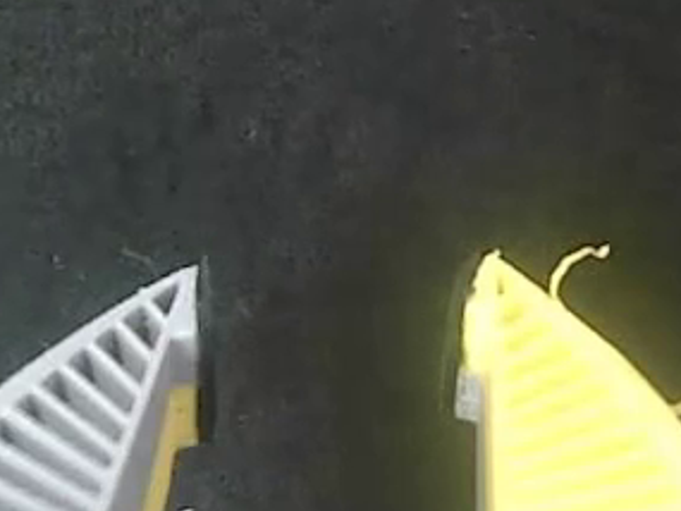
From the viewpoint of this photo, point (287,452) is 17.0 cm away.
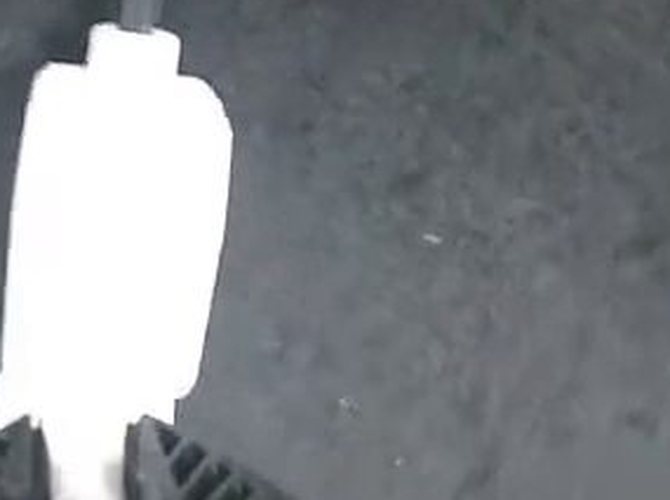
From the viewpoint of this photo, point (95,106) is 13.6 cm away.
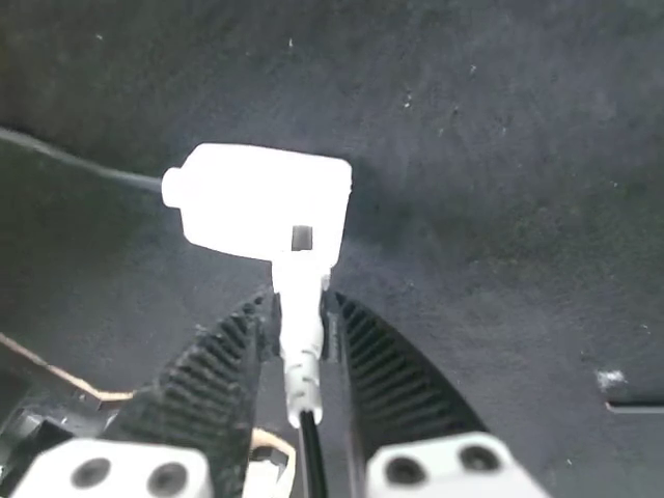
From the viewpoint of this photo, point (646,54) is 11.5 cm away.
